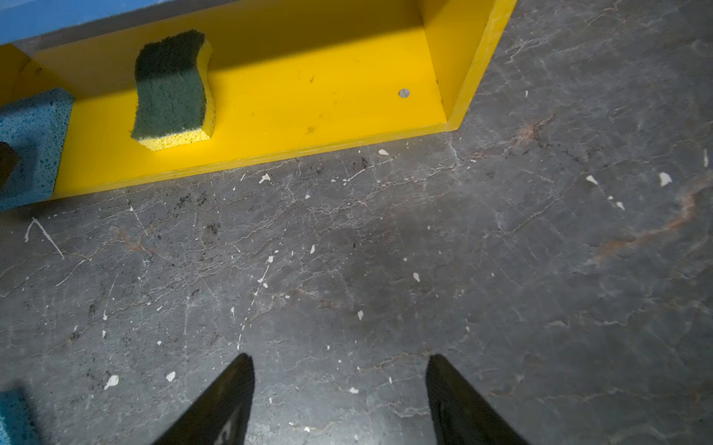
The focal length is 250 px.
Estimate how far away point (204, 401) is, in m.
0.07
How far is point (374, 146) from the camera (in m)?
0.23
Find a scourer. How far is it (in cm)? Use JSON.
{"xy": [174, 121], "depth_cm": 22.5}
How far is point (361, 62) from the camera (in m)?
0.24
